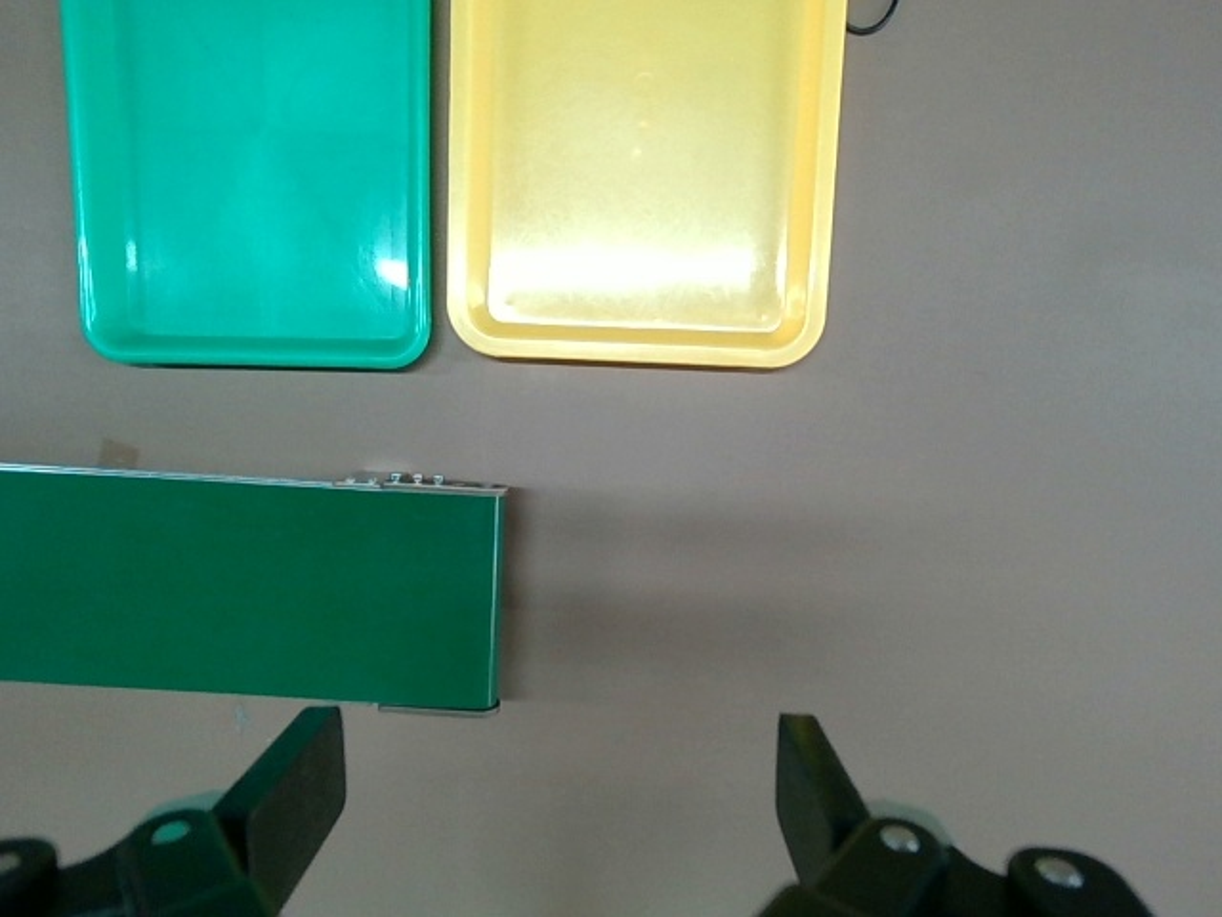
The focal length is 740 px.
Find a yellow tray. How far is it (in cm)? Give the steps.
Location: (642, 144)
Edges: (451, 177), (832, 184)
Apparent size = √((832 - 451)² + (184 - 177)²) = 381 px
Real size ≈ 26.4 cm
Depth = focal length × real size / apparent size = 740 × 26.4 / 381 = 51.3 cm
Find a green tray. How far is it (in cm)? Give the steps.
Location: (249, 132)
Edges: (75, 184), (428, 184)
Apparent size = 428 - 75 = 353 px
Real size ≈ 25.1 cm
Depth = focal length × real size / apparent size = 740 × 25.1 / 353 = 52.6 cm
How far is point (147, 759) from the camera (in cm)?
58.7
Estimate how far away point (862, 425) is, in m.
0.546
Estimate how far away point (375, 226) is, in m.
0.536
